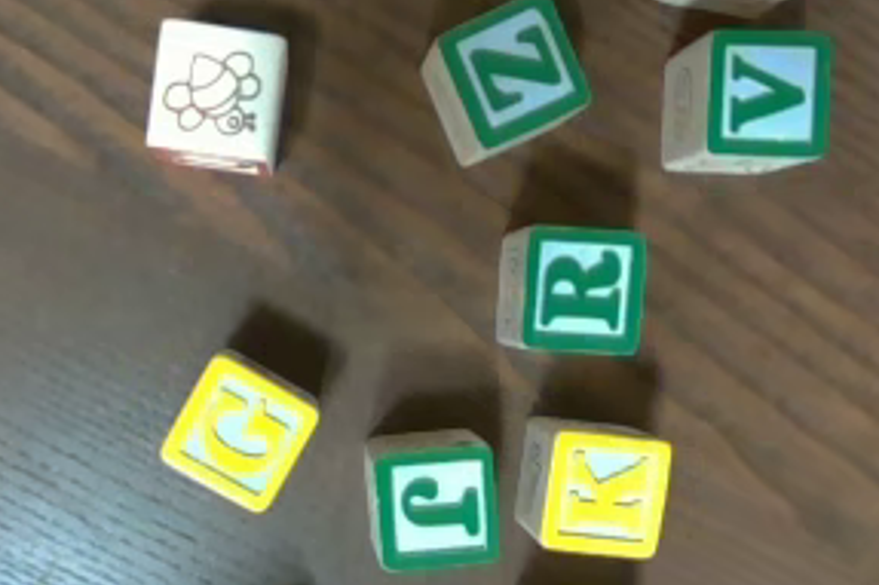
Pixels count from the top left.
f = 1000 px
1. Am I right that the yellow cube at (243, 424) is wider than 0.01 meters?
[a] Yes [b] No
a
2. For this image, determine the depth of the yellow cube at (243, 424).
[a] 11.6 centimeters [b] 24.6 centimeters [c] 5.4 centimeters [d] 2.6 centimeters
b
